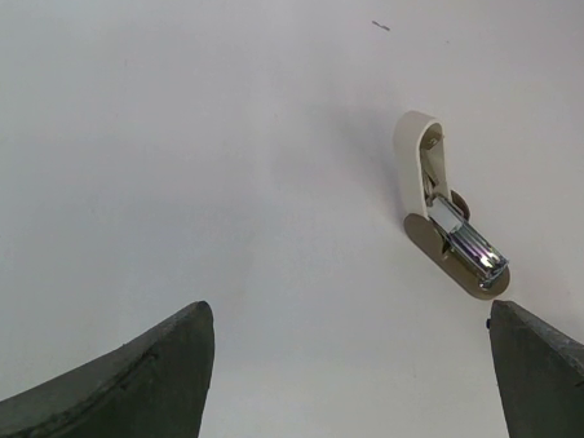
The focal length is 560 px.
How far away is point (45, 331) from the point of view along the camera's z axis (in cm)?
26.9

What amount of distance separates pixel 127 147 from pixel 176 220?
1.99 inches

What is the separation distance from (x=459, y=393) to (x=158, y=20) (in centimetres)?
27.7

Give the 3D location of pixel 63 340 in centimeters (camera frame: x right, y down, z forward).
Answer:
(-10.4, 5.7, 26.8)

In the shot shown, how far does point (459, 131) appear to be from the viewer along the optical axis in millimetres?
339

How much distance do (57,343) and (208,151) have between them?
123 millimetres

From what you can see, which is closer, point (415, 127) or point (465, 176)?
point (415, 127)

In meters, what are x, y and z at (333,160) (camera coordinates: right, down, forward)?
(0.025, -0.033, 0.322)

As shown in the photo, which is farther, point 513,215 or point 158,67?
point 158,67

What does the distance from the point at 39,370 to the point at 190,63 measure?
0.186 m

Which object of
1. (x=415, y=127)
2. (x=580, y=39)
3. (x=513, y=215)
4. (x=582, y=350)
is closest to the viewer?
(x=582, y=350)

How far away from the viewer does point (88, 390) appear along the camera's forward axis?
9.1cm

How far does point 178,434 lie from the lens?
0.394 ft

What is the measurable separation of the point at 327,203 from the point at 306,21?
13.0cm

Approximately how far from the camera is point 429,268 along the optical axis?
29.9 centimetres

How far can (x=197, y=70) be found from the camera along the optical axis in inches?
13.39

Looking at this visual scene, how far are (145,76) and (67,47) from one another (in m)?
0.047

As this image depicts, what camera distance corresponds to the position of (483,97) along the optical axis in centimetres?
35.3

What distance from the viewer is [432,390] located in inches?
10.65

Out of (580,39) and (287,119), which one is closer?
(287,119)

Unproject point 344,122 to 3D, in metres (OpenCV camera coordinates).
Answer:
(0.032, -0.057, 0.335)

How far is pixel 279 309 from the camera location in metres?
0.283

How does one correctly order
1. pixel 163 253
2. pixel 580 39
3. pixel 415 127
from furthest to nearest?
pixel 580 39 > pixel 163 253 > pixel 415 127
